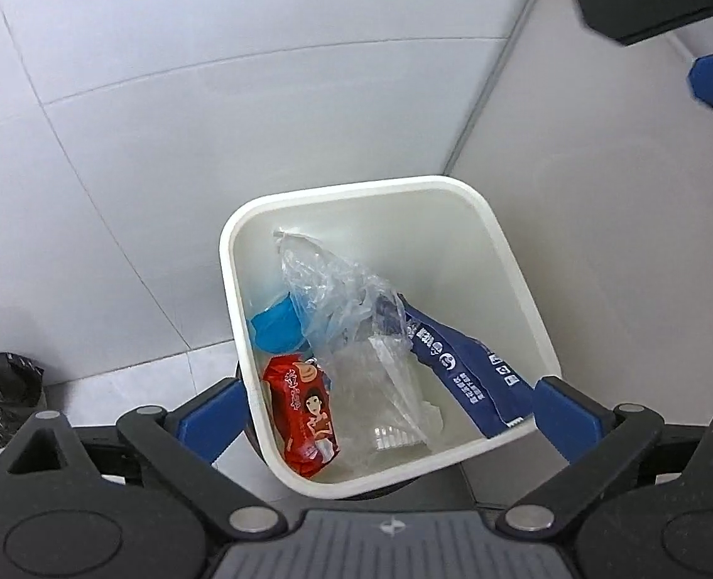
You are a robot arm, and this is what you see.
If I'm looking through this camera, how far away is pixel (609, 78)? Round it.
23 cm
Say the depth of pixel (698, 247). Round it.
20 cm
How much distance separates the camera from pixel (659, 108)? Round it.
20 cm
distance from camera to pixel (66, 358)? Round it.
59 cm
What's the camera depth reading for pixel (27, 266)? Round it.
36 cm
Distance of pixel (578, 56) from camera < 47 cm? Yes or no?
yes
Estimate depth: pixel (516, 375). Round it.
31 cm
Estimate the distance that separates pixel (27, 266) and pixel (659, 108). Round it.
52 cm
